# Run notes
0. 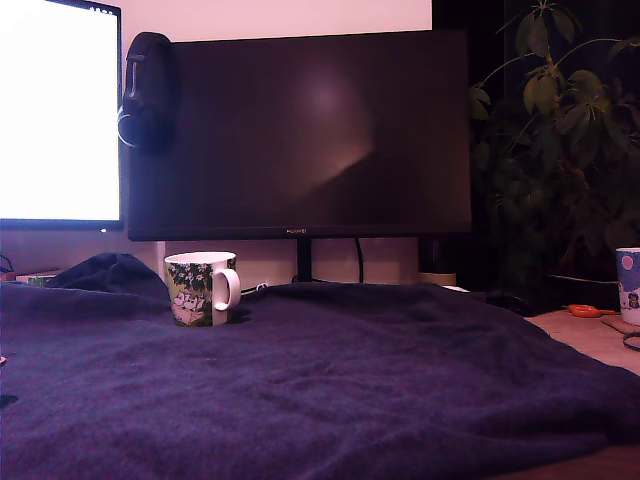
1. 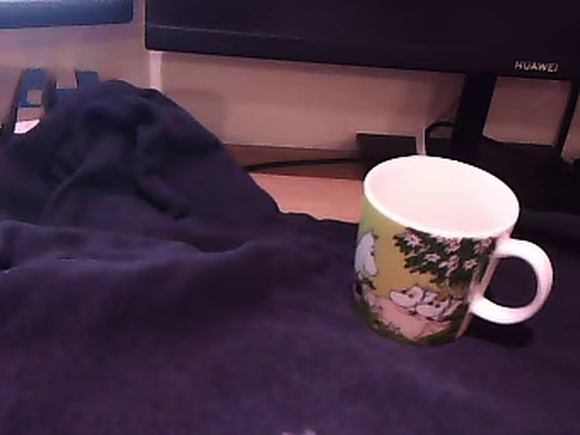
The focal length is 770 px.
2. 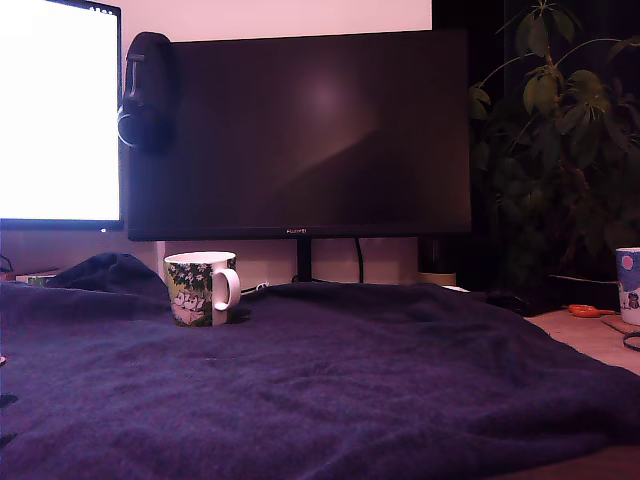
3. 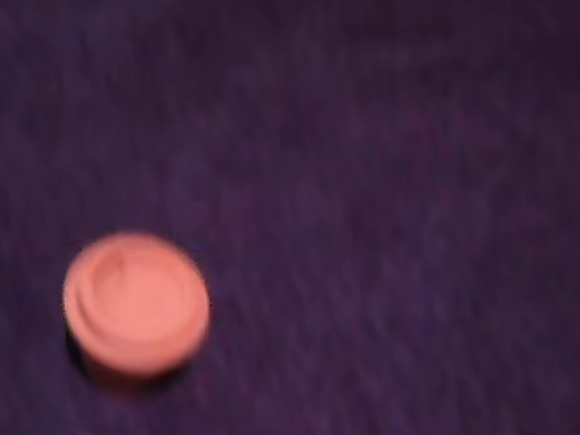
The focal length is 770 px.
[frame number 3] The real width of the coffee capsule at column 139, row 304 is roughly 3.0 centimeters.
